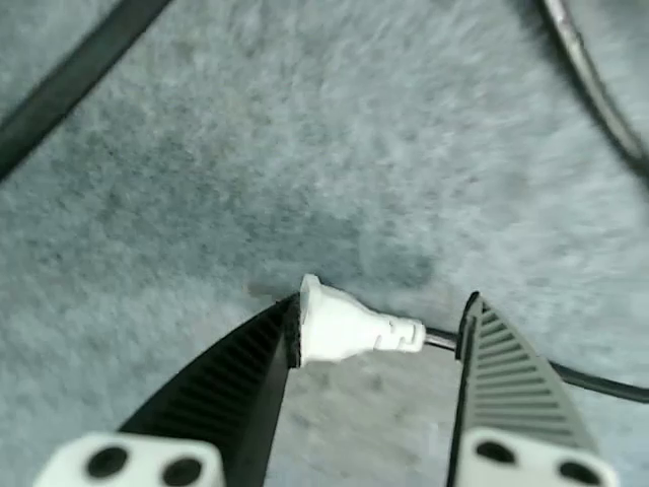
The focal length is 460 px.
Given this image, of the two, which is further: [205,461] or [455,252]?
[455,252]

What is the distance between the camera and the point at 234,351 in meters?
0.10

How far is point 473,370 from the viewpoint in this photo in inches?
3.73

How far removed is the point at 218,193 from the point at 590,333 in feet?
0.39

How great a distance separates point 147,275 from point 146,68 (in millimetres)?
56

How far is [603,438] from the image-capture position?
16.3 centimetres

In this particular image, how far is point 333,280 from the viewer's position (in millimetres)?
132

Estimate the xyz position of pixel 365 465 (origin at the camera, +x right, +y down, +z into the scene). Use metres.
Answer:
(0.015, 0.081, 0.168)

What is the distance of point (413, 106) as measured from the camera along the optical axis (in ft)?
0.36

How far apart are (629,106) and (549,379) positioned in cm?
6.9

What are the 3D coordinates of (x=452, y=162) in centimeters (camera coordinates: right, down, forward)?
(3.2, -2.0, 11.6)

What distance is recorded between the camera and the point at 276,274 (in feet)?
0.43

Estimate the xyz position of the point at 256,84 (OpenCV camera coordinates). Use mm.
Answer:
(-16, -37, 106)

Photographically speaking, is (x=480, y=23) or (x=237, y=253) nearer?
(x=480, y=23)

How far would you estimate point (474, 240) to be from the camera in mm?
126

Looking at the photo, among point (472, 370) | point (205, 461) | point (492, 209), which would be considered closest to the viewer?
point (205, 461)

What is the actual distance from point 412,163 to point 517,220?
3.4 centimetres

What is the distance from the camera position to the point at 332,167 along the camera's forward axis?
0.12 m

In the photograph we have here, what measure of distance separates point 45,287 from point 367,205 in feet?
0.31

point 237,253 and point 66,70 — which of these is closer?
point 66,70

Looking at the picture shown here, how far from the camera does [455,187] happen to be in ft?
0.39

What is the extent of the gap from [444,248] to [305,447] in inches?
3.55

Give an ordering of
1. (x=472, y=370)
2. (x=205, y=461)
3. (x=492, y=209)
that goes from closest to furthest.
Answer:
1. (x=205, y=461)
2. (x=472, y=370)
3. (x=492, y=209)
